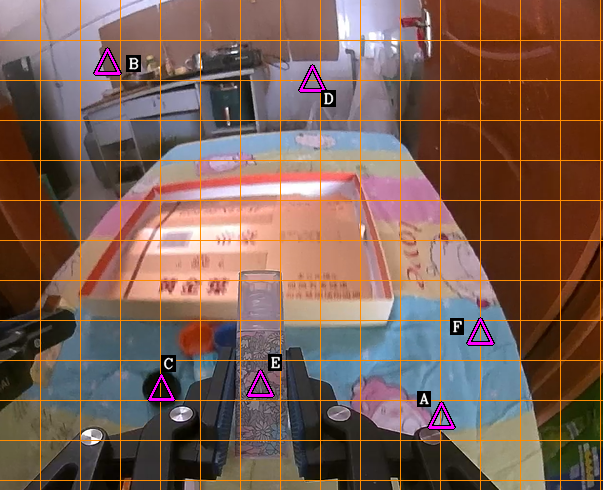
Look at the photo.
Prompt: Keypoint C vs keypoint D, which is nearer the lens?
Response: keypoint C

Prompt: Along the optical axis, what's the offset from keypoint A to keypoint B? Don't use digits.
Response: one hundred fifty-three centimetres

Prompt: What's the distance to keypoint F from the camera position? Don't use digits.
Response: twenty-three centimetres

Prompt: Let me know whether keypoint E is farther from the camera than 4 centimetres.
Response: yep

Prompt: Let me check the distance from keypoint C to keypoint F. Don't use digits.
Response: twenty-eight centimetres

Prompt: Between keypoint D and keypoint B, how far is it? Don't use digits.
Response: one hundred sixty-four centimetres

